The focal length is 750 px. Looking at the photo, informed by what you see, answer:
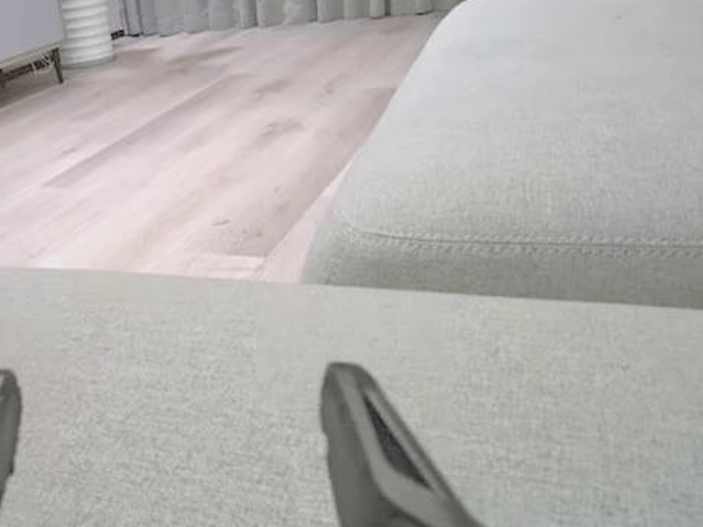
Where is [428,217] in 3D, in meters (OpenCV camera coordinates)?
(0.052, -0.031, 0.569)

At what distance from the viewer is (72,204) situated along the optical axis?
5.356 feet

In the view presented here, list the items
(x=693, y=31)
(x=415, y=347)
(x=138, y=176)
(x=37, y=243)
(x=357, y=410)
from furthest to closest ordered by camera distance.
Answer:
(x=138, y=176) → (x=37, y=243) → (x=693, y=31) → (x=415, y=347) → (x=357, y=410)

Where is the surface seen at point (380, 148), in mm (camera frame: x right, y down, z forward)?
(22, -102, 709)

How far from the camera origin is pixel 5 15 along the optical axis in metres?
2.581

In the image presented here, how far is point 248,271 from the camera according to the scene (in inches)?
49.64

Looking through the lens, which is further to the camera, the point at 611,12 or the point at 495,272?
the point at 611,12

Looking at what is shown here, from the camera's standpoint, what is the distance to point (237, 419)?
272mm

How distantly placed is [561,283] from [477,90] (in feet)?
0.984

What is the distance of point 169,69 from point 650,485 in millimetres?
3024

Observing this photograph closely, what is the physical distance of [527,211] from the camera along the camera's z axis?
0.558 m

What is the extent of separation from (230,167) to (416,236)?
1.282m

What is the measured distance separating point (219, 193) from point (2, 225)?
0.482 metres

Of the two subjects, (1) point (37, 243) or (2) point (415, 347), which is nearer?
(2) point (415, 347)

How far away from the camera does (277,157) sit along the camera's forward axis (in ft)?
6.053

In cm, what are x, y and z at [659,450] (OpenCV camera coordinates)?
(9.4, 5.9, 25.9)

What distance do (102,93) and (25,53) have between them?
345 mm

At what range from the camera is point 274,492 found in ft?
0.771

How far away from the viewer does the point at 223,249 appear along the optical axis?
136.2cm

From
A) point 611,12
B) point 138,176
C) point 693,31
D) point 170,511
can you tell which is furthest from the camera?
point 138,176

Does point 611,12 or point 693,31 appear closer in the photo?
point 693,31

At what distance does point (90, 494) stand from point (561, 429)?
0.159 m

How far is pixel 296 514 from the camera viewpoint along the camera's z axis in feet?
0.745
